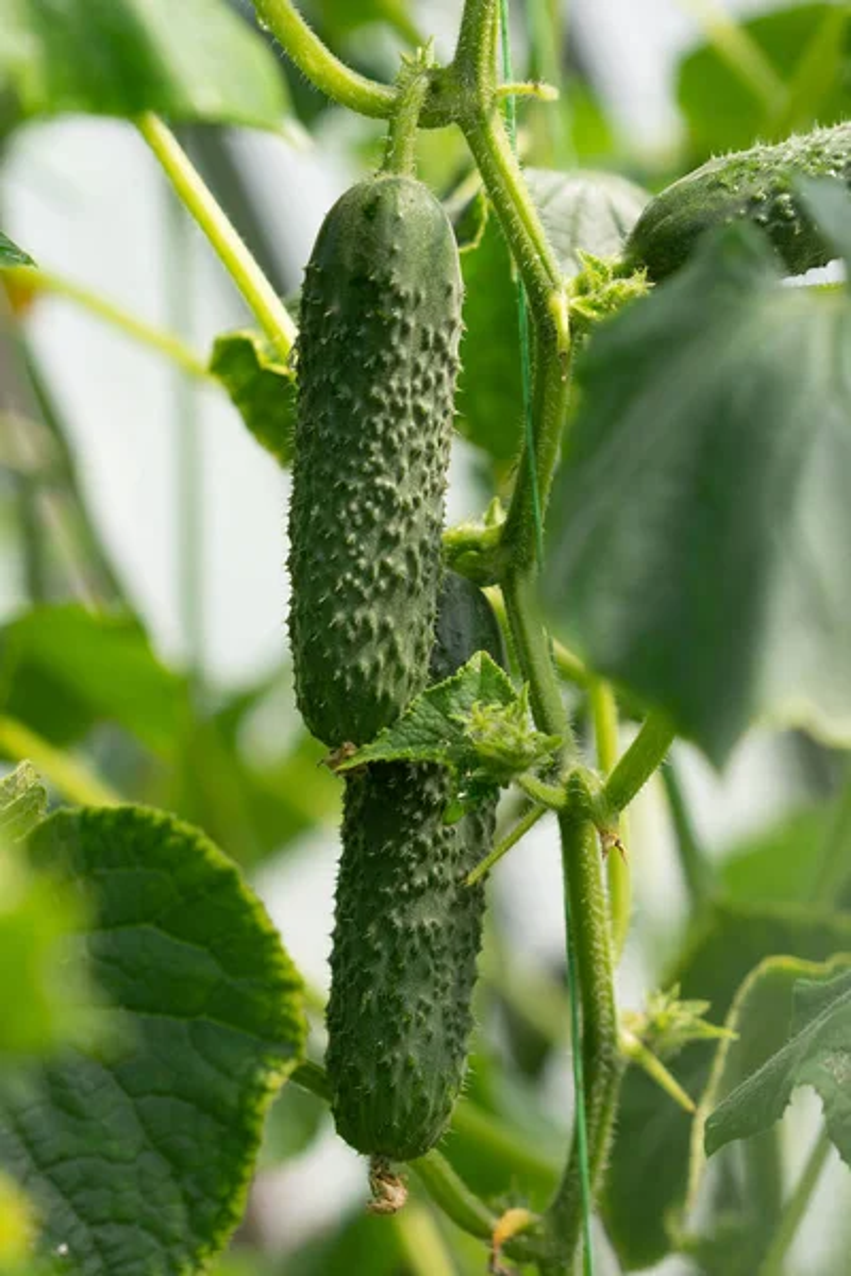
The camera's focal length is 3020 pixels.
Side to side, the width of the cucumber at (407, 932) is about 2.7 centimeters.
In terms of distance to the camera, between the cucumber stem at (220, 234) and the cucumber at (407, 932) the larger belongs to the cucumber stem.
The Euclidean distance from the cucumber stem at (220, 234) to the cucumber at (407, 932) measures 18.2 centimeters.
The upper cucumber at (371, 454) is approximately 2.8 centimeters in width.
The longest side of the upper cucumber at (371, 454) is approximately 10.7 centimeters.
